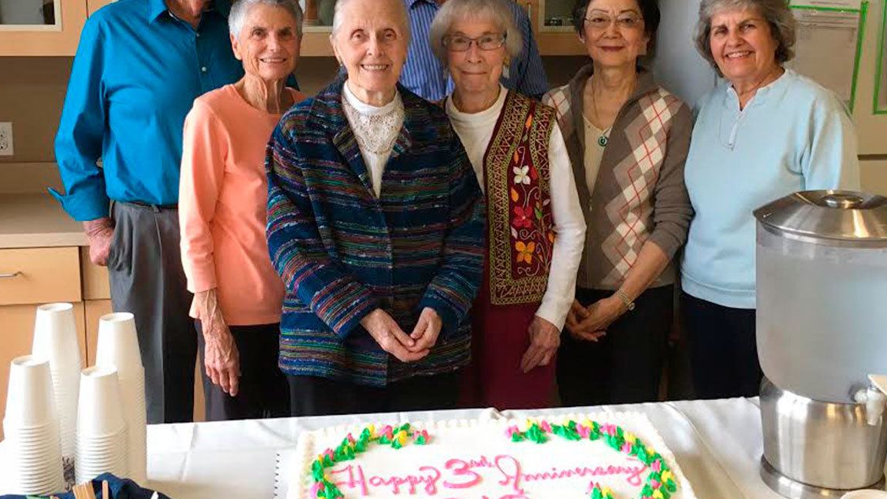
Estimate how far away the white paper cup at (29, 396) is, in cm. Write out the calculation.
Endpoints: (29, 355), (29, 425)
Real size: about 8.2 cm
Apparent size = 425 - 355 = 70 px
Focal length: about 860 px
Depth = focal length * real size / apparent size = 860 * 8.2 / 70 = 100.7 cm
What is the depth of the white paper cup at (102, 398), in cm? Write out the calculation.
Endpoints: (101, 367), (101, 437)
Real size: about 8.3 cm
Apparent size = 437 - 367 = 70 px
Depth = focal length * real size / apparent size = 860 * 8.3 / 70 = 102.0 cm
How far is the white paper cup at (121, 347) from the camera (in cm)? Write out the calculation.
Endpoints: (120, 312), (120, 373)
Real size: about 7.7 cm
Apparent size = 373 - 312 = 61 px
Depth = focal length * real size / apparent size = 860 * 7.7 / 61 = 108.6 cm
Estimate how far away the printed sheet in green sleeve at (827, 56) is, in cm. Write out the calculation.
Endpoints: (848, 6), (848, 108)
Real size: about 26.4 cm
Apparent size = 108 - 6 = 102 px
Depth = focal length * real size / apparent size = 860 * 26.4 / 102 = 222.6 cm
